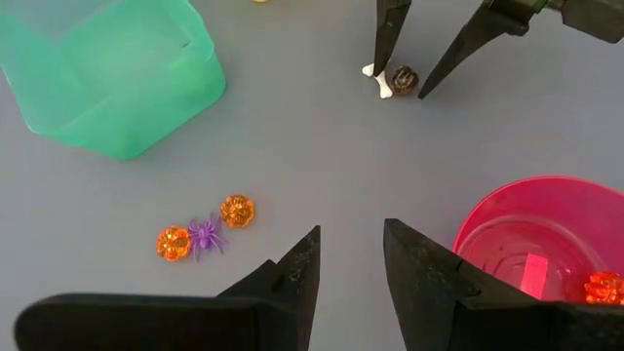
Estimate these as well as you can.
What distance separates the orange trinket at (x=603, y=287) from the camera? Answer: About 17.9 cm
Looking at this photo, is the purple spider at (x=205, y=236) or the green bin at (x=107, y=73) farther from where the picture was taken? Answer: The green bin
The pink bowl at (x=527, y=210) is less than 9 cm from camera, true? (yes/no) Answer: No
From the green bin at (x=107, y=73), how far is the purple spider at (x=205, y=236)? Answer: About 18.5 cm
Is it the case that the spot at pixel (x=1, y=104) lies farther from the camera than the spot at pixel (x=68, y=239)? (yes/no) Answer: Yes
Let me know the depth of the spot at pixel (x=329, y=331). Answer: About 19.9 cm
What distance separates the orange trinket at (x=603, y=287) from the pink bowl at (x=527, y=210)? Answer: About 5.5 cm
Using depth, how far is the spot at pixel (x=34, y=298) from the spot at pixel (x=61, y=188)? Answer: About 8.2 cm
